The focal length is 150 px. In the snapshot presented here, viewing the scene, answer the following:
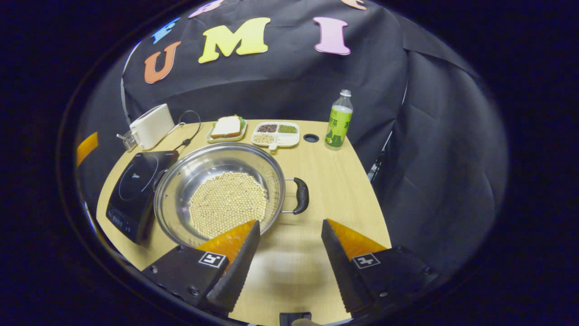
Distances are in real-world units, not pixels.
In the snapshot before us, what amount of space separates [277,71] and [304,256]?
756 millimetres

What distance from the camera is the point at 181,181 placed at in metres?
0.276

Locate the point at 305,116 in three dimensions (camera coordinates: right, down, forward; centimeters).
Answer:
(7.5, -29.8, 71.7)

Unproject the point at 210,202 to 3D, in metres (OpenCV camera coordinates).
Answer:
(-0.179, 0.091, 0.278)

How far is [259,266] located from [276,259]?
3.3 cm

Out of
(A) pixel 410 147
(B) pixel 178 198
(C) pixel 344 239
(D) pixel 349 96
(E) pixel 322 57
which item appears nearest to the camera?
(C) pixel 344 239

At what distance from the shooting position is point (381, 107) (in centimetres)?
63.2

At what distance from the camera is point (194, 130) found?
21.15 inches

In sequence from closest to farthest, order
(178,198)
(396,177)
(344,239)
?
(344,239) → (178,198) → (396,177)

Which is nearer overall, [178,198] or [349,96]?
[178,198]

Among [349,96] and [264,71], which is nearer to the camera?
[349,96]

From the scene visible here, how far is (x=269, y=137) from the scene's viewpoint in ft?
1.581

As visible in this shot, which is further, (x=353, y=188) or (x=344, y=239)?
(x=353, y=188)

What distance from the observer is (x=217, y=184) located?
1.032ft

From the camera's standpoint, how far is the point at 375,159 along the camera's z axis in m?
0.925

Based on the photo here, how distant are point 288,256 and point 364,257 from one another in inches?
7.74

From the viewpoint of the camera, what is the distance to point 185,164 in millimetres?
290

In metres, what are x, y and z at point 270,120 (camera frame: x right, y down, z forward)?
(-0.092, -0.230, 0.613)

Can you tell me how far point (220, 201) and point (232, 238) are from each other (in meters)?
0.214

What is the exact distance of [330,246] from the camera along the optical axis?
10.4 cm

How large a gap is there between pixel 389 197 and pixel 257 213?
2.708ft

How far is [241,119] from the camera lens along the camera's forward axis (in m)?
0.550

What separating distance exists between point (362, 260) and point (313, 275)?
0.630ft
